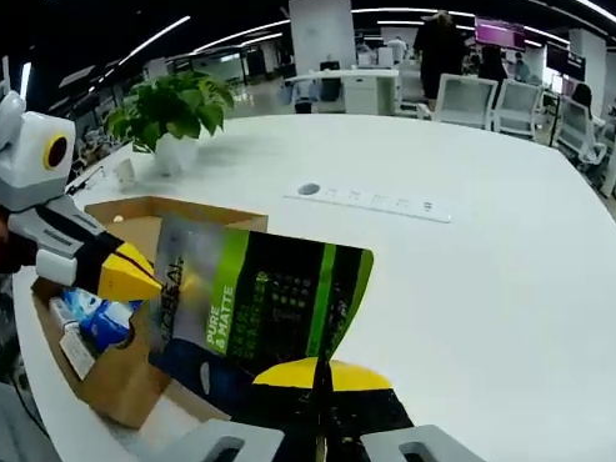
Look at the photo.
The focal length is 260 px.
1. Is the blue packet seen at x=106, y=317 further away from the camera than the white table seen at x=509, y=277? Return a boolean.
False
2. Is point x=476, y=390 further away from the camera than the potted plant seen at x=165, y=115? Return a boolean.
False
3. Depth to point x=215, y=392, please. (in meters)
0.138 meters
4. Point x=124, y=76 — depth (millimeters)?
4288 millimeters
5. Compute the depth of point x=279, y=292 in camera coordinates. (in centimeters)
13.3 centimeters
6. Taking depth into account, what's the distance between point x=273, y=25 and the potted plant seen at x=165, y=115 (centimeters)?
578.9 centimeters
